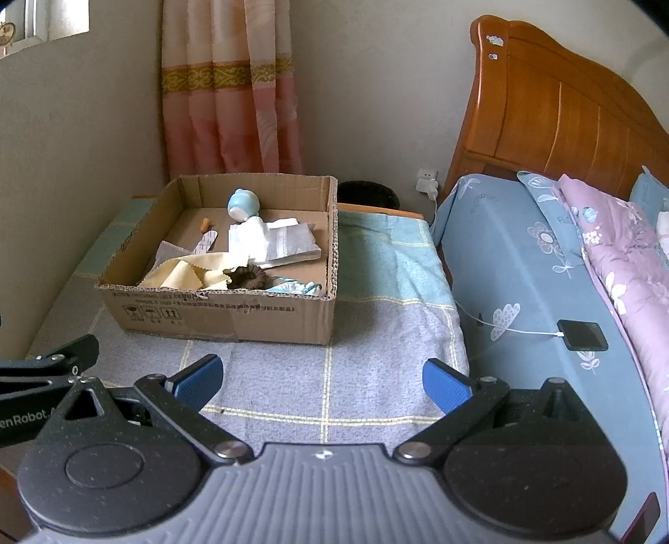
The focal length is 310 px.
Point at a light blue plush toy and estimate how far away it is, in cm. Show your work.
Position in the image: (245, 204)
Edges: (228, 211), (257, 197)
Size in the image = √((257 − 228)² + (211 − 197)²) = 32 px
Actual size ≈ 4.7 cm
Distance from the camera = focal length × actual size / size in the image = 310 × 4.7 / 32 = 45.5 cm
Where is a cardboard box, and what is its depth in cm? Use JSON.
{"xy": [166, 312], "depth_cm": 28.9}
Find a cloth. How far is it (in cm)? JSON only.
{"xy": [228, 82], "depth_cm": 58.9}
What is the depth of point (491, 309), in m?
0.751
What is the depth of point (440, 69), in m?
0.863
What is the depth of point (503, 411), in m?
0.076
